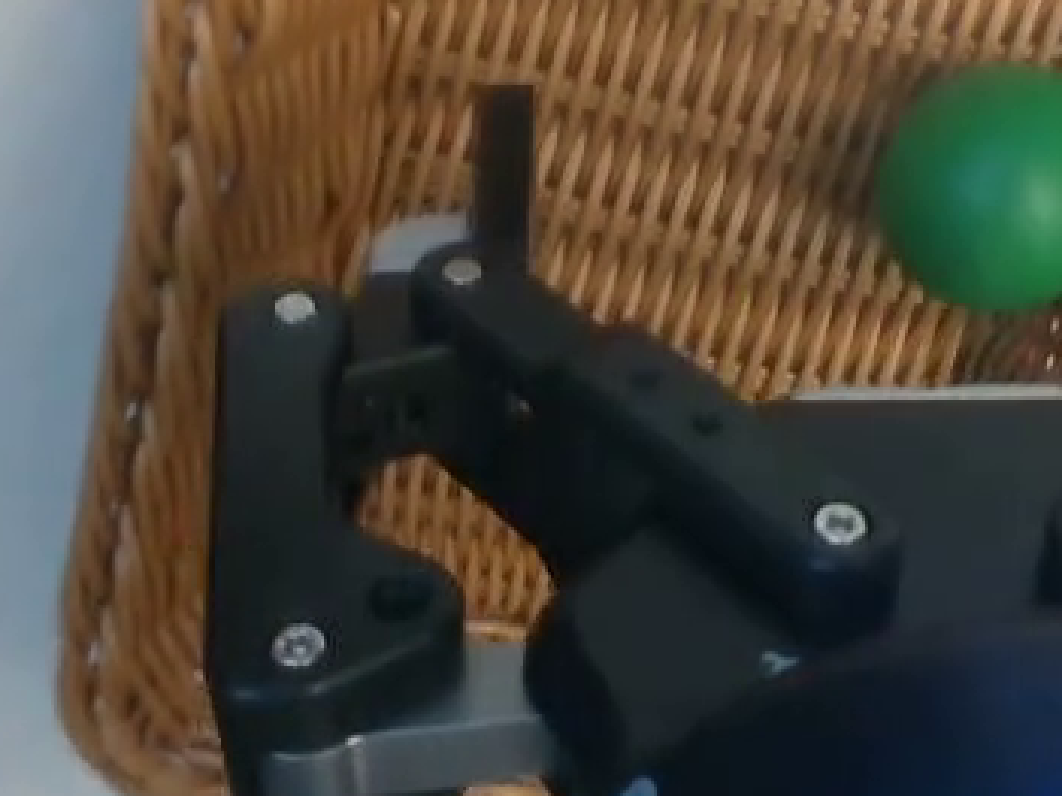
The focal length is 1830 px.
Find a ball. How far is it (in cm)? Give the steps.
Location: (1006, 167)
Edges: (1004, 65), (1004, 310)
Apparent size = 310 − 65 = 245 px
Physical size ≈ 4.2 cm
Distance from the camera = focal length × physical size ÷ apparent size = 1830 × 4.2 ÷ 245 = 31.4 cm
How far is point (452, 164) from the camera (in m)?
0.346
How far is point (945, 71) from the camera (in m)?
0.329
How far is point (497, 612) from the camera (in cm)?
40.2
